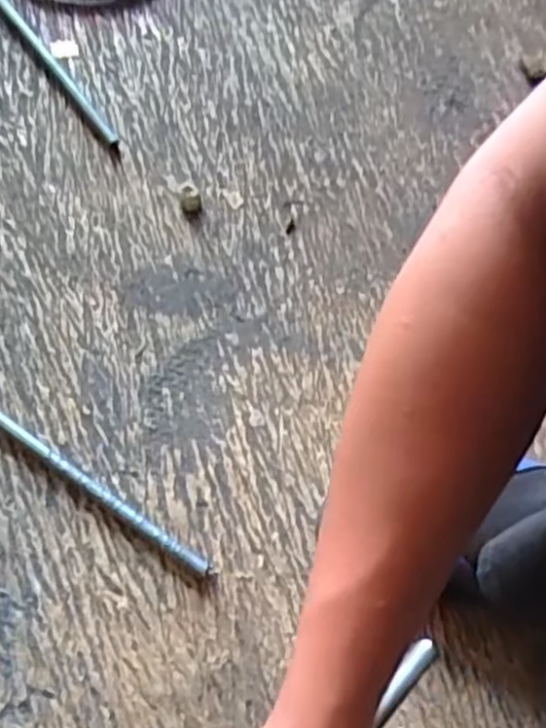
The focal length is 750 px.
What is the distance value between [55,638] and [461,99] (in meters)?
0.569

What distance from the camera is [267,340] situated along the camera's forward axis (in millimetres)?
606

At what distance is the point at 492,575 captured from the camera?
0.402 metres

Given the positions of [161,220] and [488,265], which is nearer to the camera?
[488,265]

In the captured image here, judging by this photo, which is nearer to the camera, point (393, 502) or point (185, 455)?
point (393, 502)

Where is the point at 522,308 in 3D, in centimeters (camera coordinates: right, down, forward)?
(8.3, -1.8, 26.0)

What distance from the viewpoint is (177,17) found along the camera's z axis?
0.711m

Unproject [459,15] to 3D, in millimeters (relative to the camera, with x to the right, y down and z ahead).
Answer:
(172, -322, 739)

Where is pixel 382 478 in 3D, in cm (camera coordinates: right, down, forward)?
(4.0, 4.3, 27.8)

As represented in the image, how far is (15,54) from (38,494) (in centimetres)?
40.5

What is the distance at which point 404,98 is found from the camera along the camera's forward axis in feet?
2.281

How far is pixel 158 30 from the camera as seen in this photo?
0.708 m

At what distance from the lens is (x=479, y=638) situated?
53.3 centimetres

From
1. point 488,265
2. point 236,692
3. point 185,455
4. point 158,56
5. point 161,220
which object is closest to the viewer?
point 488,265

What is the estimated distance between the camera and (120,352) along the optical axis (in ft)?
1.933

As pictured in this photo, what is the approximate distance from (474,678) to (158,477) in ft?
0.878

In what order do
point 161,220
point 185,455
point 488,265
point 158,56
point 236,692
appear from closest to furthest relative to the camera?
point 488,265
point 236,692
point 185,455
point 161,220
point 158,56

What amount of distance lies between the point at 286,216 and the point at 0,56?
301mm

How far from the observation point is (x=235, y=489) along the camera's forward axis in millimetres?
556

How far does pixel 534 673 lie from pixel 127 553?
0.986 feet

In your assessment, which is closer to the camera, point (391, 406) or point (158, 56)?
point (391, 406)

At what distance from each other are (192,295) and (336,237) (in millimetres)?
132

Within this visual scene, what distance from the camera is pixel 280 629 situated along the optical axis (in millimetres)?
521
